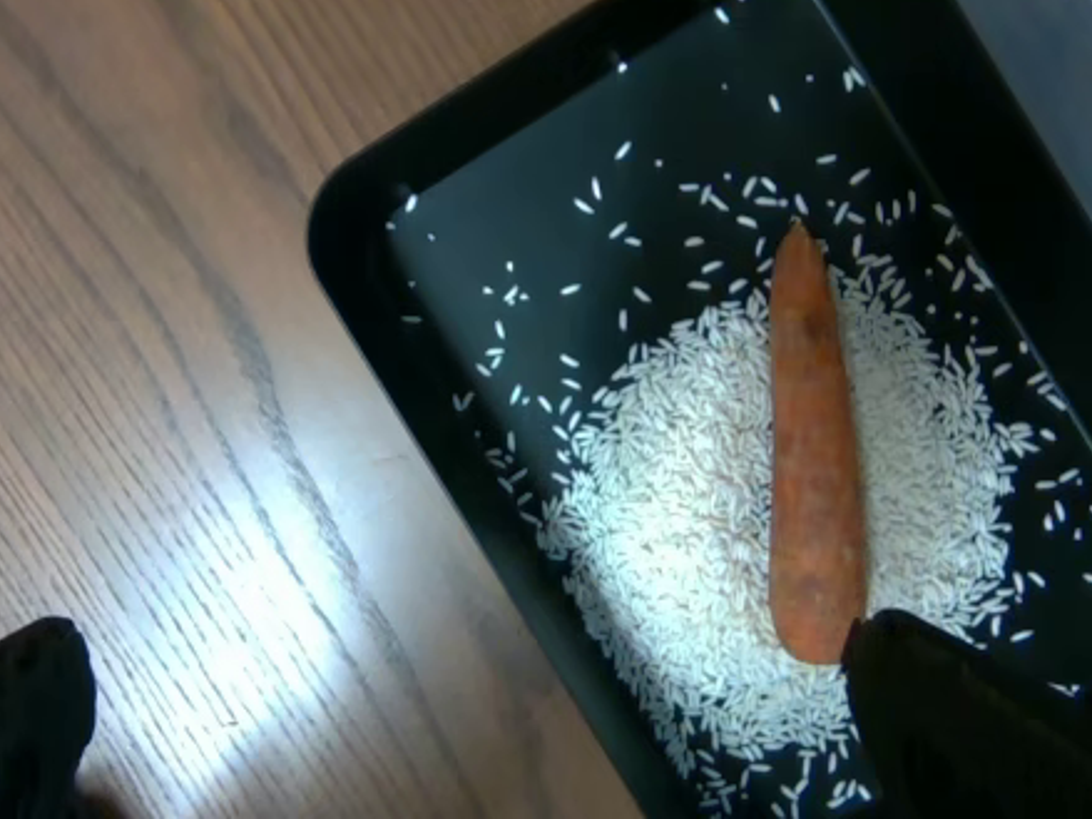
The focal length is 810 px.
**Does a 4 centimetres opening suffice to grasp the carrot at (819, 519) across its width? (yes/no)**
Yes.

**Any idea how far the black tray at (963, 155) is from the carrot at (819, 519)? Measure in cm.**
It comes to 11.6 centimetres.

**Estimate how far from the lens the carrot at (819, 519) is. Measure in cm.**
Roughly 23.3 centimetres from the viewpoint.

